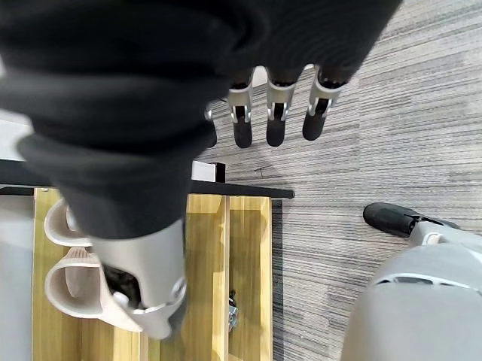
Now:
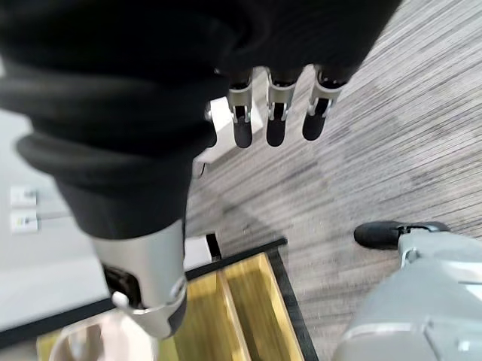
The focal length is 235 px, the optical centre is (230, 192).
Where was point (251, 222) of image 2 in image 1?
[266, 166]
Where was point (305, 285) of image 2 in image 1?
[296, 240]
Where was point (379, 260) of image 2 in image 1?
[377, 241]
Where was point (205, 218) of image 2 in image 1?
[220, 148]
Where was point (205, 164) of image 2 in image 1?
hidden
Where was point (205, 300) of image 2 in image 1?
[204, 217]
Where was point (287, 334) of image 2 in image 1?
[263, 274]
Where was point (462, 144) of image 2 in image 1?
out of view
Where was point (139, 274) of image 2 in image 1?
on the gripper
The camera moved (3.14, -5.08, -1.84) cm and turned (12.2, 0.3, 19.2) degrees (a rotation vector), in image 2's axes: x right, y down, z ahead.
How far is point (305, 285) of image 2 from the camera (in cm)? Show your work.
Match in image 1: (296, 240)
Lens distortion: small
Corrected for the turn = (296, 240) rotated by (-12.2, -0.3, -19.2) degrees = (320, 268)
Disparity in y = 268 - 285 = -17 px
Pixels from centre = 268 - 192 = 76 px
Depth = (focal length * move down - pixels from centre * move ahead) / disparity = (235 * (-5.08) - 76 * (-1.84)) / (-17) = (-1193.8 - (-139.84)) / (-17) = -1053.96 / (-17) = 62.0 cm
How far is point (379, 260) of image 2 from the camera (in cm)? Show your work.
Match in image 1: (377, 241)
Lens distortion: small
Corrected for the turn = (377, 241) rotated by (-12.2, -0.3, -19.2) degrees = (399, 240)
Disparity in x = 399 - 379 = 20 px
Pixels from centre = 399 - 230 = 169 px
Depth = (focal length * move right - pixels from centre * move ahead) / disparity = (235 * 3.14 - 169 * (-1.84)) / 20 = (737.9 - (-310.96)) / 20 = 1048.86 / 20 = 52.4 cm
